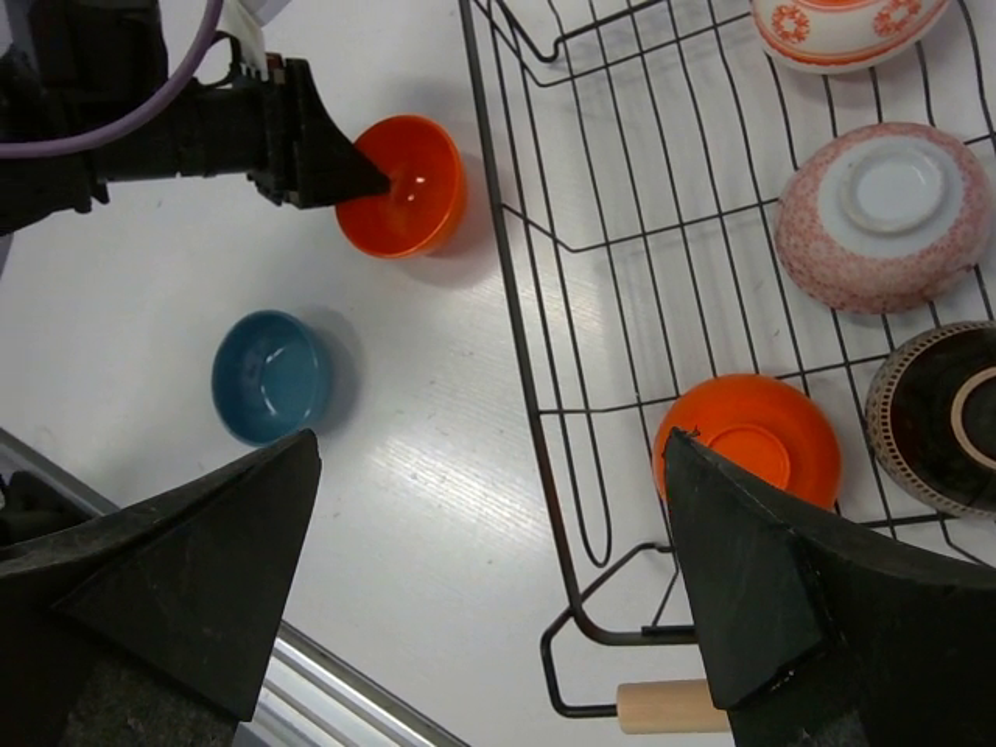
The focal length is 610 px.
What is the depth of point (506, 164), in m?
0.494
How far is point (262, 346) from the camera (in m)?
0.552
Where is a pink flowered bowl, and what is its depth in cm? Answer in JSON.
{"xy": [887, 210], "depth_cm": 32.8}
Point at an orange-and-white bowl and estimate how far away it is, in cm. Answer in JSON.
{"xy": [831, 38], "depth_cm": 35.7}
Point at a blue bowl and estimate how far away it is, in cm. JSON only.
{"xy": [271, 377], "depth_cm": 55.7}
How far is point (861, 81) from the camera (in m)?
0.399
